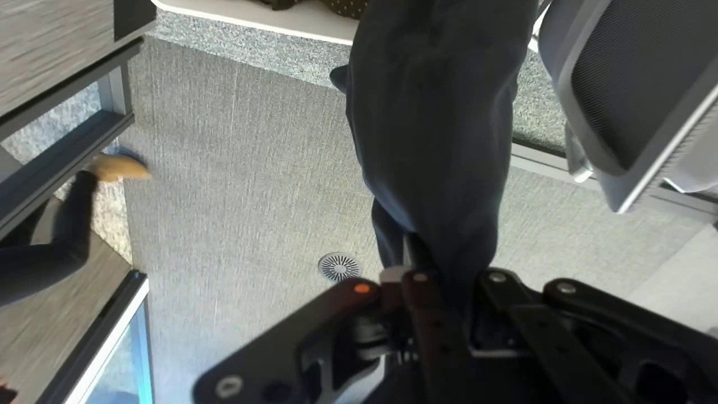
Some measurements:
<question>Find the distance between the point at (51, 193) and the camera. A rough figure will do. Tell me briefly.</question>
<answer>1.4 metres from the camera.</answer>
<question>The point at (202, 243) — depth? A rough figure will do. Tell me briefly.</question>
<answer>It's about 2.2 metres away.</answer>
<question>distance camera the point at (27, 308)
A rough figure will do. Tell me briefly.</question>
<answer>About 1.8 metres.</answer>
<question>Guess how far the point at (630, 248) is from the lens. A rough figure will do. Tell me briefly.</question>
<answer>It's roughly 1.8 metres from the lens.</answer>
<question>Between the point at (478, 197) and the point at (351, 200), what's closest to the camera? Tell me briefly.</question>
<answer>The point at (478, 197) is nearer.</answer>
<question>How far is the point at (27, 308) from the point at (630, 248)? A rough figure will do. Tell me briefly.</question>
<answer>Close to 2.7 metres.</answer>
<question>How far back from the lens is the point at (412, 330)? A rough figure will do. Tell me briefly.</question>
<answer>Close to 0.1 metres.</answer>
